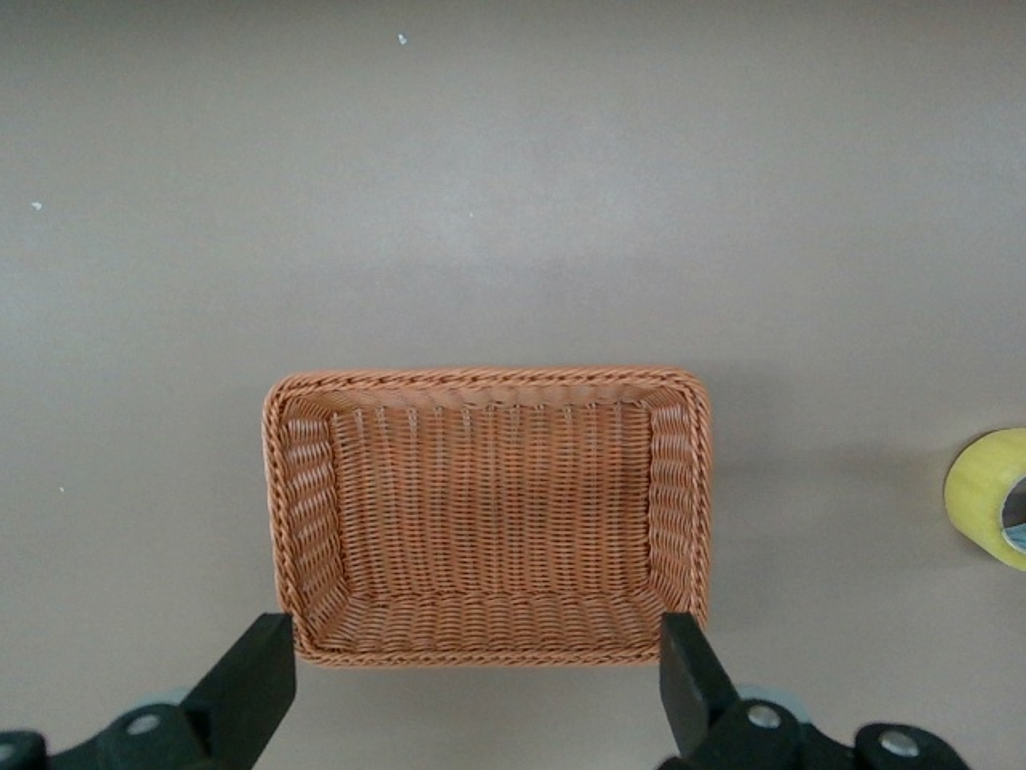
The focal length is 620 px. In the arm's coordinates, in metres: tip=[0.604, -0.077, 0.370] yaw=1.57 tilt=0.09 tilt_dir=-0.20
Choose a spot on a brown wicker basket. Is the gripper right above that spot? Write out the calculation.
Brown wicker basket: at (481, 385)
Going straight down, the gripper lands at: (512, 394)
Error right in the image ≈ -0.022 m
Error up in the image ≈ 0.012 m
Image right, in the arm's axes = (cos(yaw), sin(yaw)) = (cos(1.57), sin(1.57)) = (0.001, 1.000)
Image up, in the arm's axes = (-sin(yaw), cos(yaw)) = (-1.000, 0.001)
Move = error right × image right + error up × image up = -0.022 × (0.001, 1.000) + 0.012 × (-1.000, 0.001) = (-0.012, -0.022) m
Target = tip + move = (0.604, -0.077) + (-0.012, -0.022) = (0.592, -0.099) m
Length of the move = √((-0.012)² + (-0.022)²) = 0.025 m
Lined up (within 0.02 m)? 0.025 ≥ 0.02, so no
